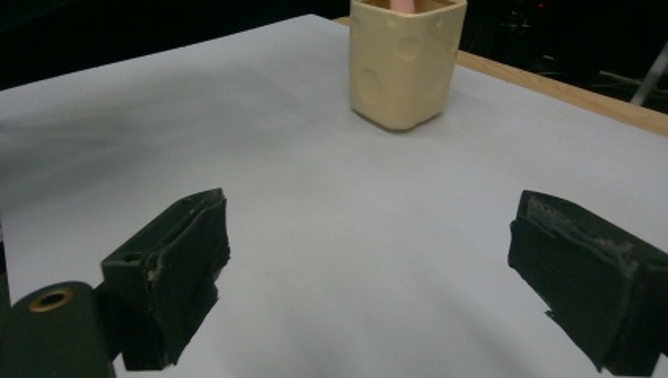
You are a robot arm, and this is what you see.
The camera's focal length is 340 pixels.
Which is farther out, point (538, 137) or point (200, 350)?
Answer:
I'd go with point (538, 137).
Is distance camera to point (189, 125) smaller than 90 centimetres? (Y/N)
Answer:
Y
Give the depth of point (333, 246) relative to the camera.
Answer:
Estimated at 23.4 centimetres.
What's the range from the camera to point (186, 243)?
Answer:
About 7.2 centimetres from the camera.
